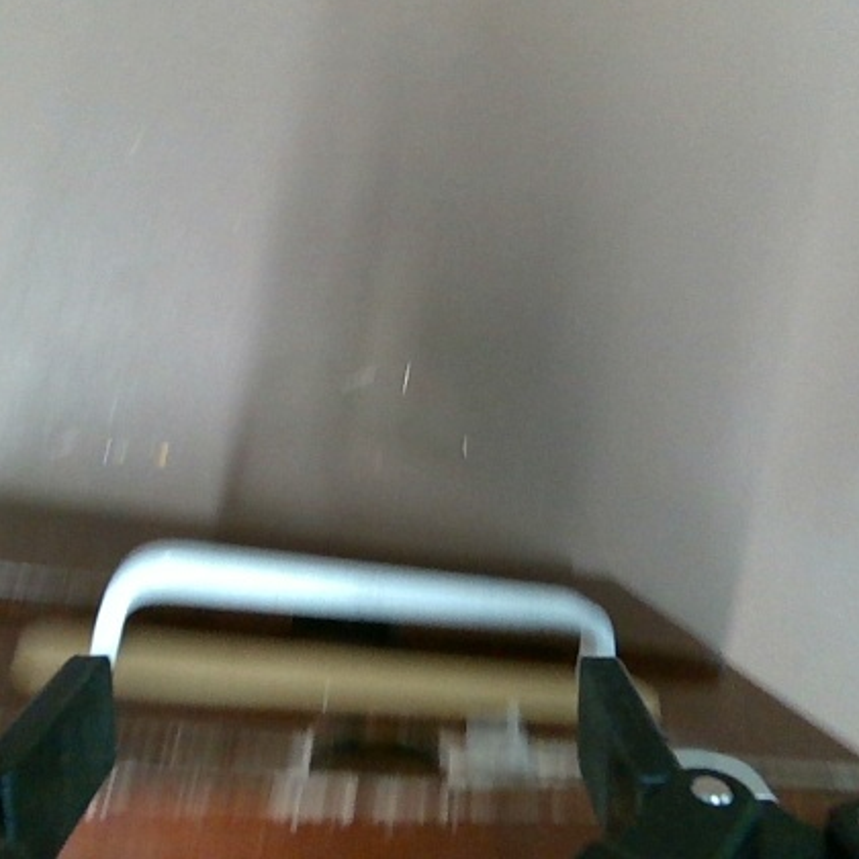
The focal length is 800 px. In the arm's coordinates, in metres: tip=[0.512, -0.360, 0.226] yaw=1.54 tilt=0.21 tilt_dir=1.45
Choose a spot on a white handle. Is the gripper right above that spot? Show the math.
White handle: at (350, 588)
Going straight down, the gripper lands at: (276, 456)
Offset right in the image ≈ 0.012 m
Offset up in the image ≈ -0.011 m
Image right, in the arm's axes = (cos(yaw), sin(yaw)) = (cos(1.54), sin(1.54)) = (0.031, 1.000)
Image up, in the arm's axes = (-sin(yaw), cos(yaw)) = (-1.000, 0.031)
Move = offset right × image right + offset up × image up = 0.012 × (0.031, 1.000) + (-0.011) × (-1.000, 0.031) = (0.011, 0.012) m
Goal = tip + move = (0.512, -0.360) + (0.011, 0.012) = (0.523, -0.348) m
Distance to move = √(0.011² + 0.012²) = 0.016 m
Lined up (within 0.02 m)? 0.016 < 0.02, so yes
